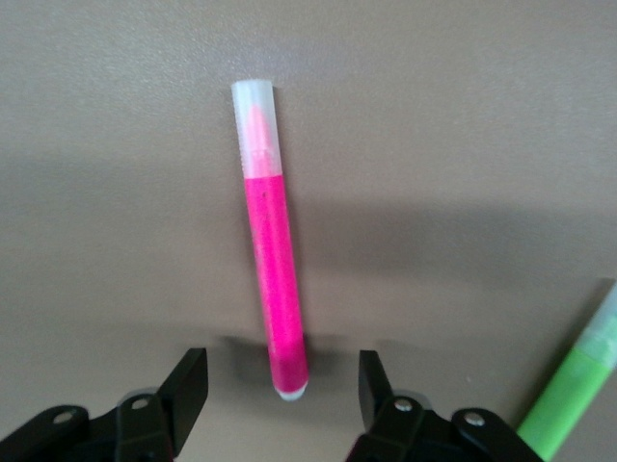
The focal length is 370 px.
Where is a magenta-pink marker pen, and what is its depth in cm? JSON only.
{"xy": [269, 286], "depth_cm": 14.9}
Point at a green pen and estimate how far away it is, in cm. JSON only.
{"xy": [572, 385], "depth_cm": 15.8}
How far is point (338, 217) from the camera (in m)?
0.154
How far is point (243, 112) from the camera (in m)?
0.138
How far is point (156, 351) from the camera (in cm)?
16.9
